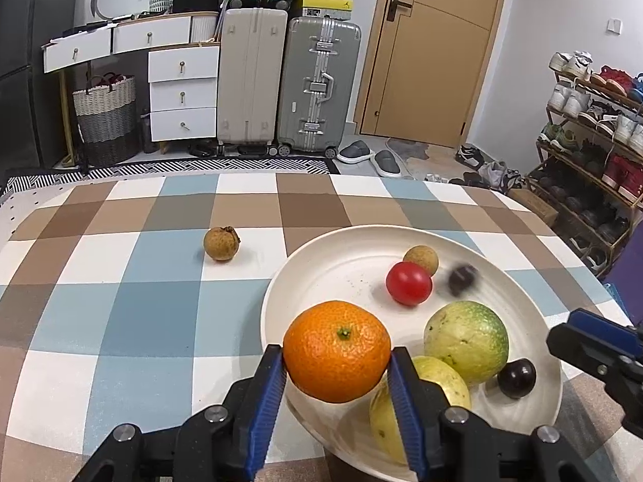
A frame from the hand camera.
From the viewpoint of the camera, is the white plate near <346, 264> to the right or left of the green fruit near <466, 334>? Left.
To move the green fruit near <466, 334> onto the spot where the red tomato near <409, 285> is, which way and how far in camera left/right, up/down and forward/back? Use centimeters. Left by 1.8 centimeters, then up by 2.3 centimeters, then forward by 5.7 centimeters.
Is the red tomato near <409, 285> narrow enough for the jaws at an opening of 7 centimeters? (yes/no) Yes.
